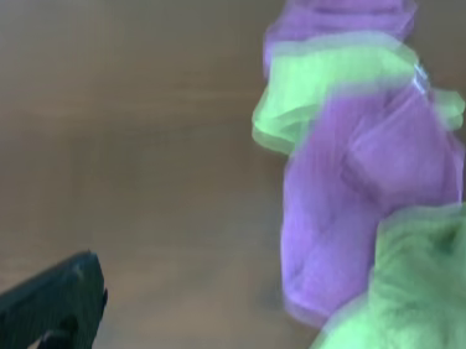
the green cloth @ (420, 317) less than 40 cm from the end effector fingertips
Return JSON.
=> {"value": true}
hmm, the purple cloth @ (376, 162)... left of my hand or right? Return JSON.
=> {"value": "right"}
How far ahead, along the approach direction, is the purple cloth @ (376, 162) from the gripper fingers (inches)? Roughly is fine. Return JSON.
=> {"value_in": 9}
